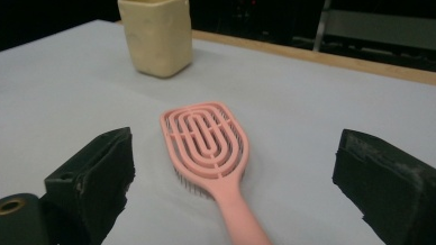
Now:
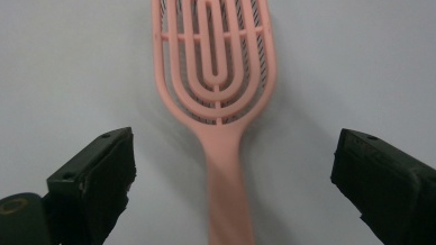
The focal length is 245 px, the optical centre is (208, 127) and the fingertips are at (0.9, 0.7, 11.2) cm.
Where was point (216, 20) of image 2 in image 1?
[201, 124]
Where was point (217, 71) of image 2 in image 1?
[210, 147]
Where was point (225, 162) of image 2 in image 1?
[233, 200]
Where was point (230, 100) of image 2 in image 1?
[224, 162]
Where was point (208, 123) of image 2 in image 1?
[212, 178]
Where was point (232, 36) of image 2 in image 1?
[213, 128]
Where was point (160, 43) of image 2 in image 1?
[170, 138]
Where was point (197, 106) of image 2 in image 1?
[202, 168]
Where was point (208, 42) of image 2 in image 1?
[199, 134]
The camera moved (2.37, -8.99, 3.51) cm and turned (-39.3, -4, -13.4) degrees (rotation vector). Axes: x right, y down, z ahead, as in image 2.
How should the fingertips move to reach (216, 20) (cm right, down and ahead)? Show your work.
Match in image 1: (201, 124)
Lens distortion: small
Corrected for the turn = (201, 124) rotated by (39.3, 4, 13.4) degrees = (245, -77)
Disparity in y = -77 - 20 = -97 px
Pixels from centre = -77 - 127 = -204 px
Depth = (focal length * move down - pixels from centre * move ahead) / disparity = (245 * (-8.99) - (-204) * 3.51) / (-97) = (-2202.55 - (-716.04)) / (-97) = -1486.51 / (-97) = 15.3 cm
Right of the camera = (x - centre x) * depth / focal length = (216 - 208) * 15.3 / 245 = 0.5 cm
Down from the camera = (y - centre y) * depth / focal length = (20 - 127) * 15.3 / 245 = -6.7 cm
From the fingertips = (right, down, depth) - fingertips = (0.5, -6.7, 15.3) - (0.9, 0.7, 11.2) = (-0.4, -7.4, 4.1) cm
Between the fingers? no
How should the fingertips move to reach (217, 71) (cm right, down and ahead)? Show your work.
Match in image 1: (210, 147)
Lens distortion: small
Corrected for the turn = (210, 147) rotated by (39.3, 4, 13.4) degrees = (247, -38)
Disparity in y = -38 - 71 = -109 px
Pixels from centre = -38 - 127 = -165 px
Depth = (focal length * move down - pixels from centre * move ahead) / disparity = (245 * (-8.99) - (-165) * 3.51) / (-109) = (-2202.55 - (-579.15)) / (-109) = -1623.4 / (-109) = 14.9 cm
Right of the camera = (x - centre x) * depth / focal length = (217 - 208) * 14.9 / 245 = 0.5 cm
Down from the camera = (y - centre y) * depth / focal length = (71 - 127) * 14.9 / 245 = -3.4 cm
From the fingertips = (right, down, depth) - fingertips = (0.5, -3.4, 14.9) - (0.9, 0.7, 11.2) = (-0.4, -4.1, 3.7) cm
Between the fingers? no
